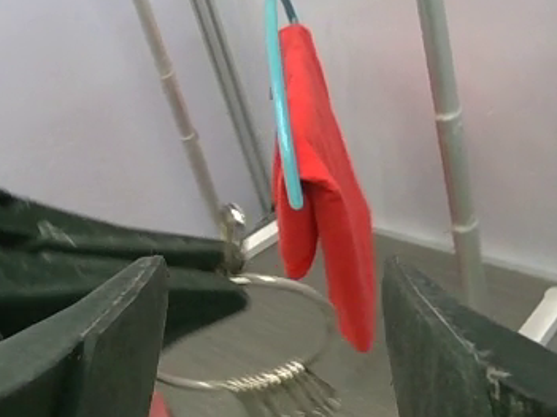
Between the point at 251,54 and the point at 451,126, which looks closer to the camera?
the point at 451,126

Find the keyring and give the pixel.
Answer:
(294,302)

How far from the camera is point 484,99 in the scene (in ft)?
2.60

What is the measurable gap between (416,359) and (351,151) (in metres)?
0.92

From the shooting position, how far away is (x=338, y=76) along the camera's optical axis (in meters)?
0.95

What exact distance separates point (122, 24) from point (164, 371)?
525mm

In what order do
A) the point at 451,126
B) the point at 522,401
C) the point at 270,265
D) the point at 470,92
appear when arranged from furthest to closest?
the point at 270,265 > the point at 470,92 > the point at 451,126 > the point at 522,401

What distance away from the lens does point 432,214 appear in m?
0.97

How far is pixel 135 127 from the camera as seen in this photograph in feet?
3.30

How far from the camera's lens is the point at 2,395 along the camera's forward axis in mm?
67

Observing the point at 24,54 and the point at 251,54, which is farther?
the point at 251,54

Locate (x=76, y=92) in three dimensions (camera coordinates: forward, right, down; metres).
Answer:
(0.923, -0.300, -0.172)

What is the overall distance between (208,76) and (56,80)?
281 millimetres

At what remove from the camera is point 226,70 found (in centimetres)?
109.3

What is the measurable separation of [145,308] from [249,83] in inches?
39.26

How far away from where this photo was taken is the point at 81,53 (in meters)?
0.92

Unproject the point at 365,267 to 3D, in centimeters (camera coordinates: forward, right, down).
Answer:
(60.5, 8.5, 5.7)

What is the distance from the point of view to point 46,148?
0.91 meters
